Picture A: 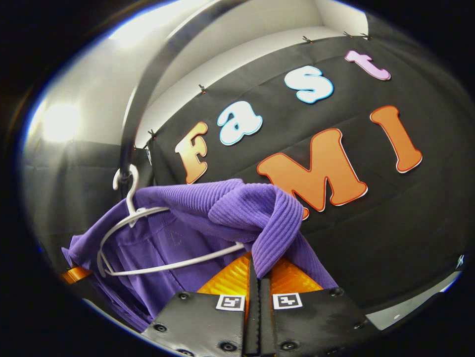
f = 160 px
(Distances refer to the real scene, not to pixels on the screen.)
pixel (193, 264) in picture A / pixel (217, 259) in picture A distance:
4 cm.
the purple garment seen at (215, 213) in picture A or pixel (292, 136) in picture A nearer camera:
The purple garment seen at (215, 213) in picture A.
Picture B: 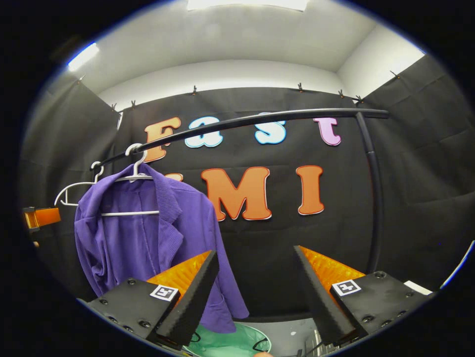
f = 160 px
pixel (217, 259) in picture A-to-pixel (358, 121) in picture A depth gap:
29 cm.
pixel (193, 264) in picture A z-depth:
18 cm.
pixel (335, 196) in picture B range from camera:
83 cm.
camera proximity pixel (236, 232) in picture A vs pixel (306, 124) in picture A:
Pixel (236, 232) in picture A.
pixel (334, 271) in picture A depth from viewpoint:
50 cm.
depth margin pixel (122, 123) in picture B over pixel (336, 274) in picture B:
85 cm.
